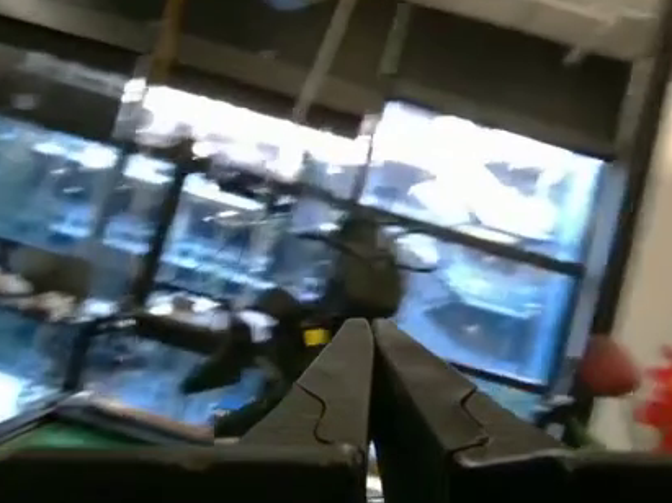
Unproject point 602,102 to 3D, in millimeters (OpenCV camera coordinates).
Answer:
(1867, -1049, 3743)

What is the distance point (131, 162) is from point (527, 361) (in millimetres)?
2948

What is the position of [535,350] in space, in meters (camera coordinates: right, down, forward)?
(1.366, 0.680, 3.660)

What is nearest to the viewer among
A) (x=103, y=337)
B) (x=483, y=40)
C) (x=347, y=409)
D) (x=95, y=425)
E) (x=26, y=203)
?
(x=347, y=409)

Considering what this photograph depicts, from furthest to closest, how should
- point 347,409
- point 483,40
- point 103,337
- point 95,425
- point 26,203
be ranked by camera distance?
point 483,40, point 26,203, point 103,337, point 95,425, point 347,409

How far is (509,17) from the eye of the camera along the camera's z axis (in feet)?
11.91

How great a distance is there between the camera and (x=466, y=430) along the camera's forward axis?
0.06 m

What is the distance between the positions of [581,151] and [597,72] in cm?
57.6

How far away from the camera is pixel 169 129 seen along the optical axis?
3.53 m

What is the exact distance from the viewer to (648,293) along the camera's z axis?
3.48 meters

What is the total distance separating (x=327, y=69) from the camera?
3.65 m

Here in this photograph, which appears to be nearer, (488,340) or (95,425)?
(95,425)

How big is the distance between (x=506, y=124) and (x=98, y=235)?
9.278 feet

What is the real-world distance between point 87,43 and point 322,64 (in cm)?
155.9

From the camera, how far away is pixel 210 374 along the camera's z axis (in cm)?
53.3

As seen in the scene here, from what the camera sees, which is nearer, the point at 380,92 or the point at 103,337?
the point at 103,337

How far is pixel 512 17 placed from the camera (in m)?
3.62

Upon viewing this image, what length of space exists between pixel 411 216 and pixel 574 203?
1.16 metres

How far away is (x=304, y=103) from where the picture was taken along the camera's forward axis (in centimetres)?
361.7

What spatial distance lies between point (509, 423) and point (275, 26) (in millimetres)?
3926

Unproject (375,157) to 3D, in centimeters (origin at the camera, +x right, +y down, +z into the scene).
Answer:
(27.0, -65.3, 370.2)

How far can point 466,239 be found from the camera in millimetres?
3717

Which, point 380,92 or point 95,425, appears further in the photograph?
point 380,92
